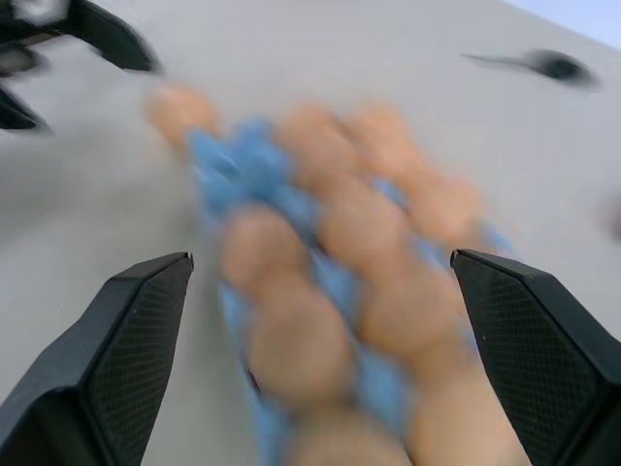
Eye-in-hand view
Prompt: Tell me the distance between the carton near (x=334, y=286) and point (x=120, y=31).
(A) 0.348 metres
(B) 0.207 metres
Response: (B)

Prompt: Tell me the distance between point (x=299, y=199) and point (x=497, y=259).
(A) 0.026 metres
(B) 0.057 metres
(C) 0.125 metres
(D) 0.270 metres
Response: (C)

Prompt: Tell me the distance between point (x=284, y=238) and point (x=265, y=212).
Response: 0.021 metres.

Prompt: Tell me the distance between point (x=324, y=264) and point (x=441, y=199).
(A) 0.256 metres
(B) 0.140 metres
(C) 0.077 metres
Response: (C)

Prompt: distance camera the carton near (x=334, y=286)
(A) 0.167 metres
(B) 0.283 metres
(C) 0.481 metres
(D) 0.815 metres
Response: (A)

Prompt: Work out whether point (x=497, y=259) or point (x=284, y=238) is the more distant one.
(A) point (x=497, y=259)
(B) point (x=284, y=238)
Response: (B)

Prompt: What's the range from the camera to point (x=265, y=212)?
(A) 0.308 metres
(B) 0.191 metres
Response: (B)

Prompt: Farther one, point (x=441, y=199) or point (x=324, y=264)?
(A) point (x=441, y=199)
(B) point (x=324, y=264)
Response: (A)

